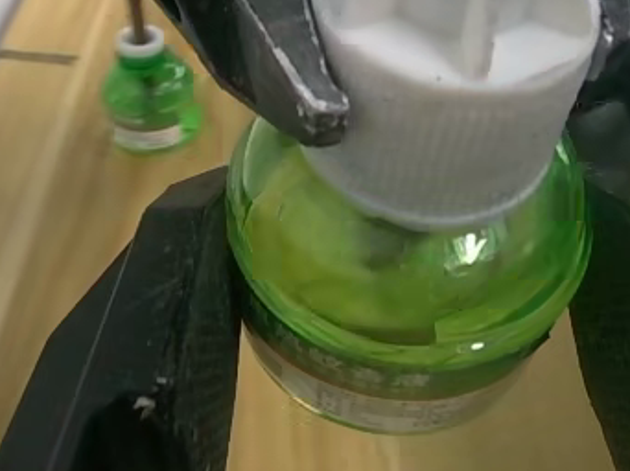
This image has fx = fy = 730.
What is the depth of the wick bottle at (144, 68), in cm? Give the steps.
Physical size: about 3.4 cm
Opposite edges: (106, 78), (181, 59)
Apparent size = sqrt((181 - 106)^2 + (78 - 59)^2) = 77 px
Depth = focal length * physical size / apparent size = 730 * 3.4 / 77 = 32.2 cm
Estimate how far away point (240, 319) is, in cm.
8.1
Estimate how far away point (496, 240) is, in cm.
7.0
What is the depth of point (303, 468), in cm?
21.0
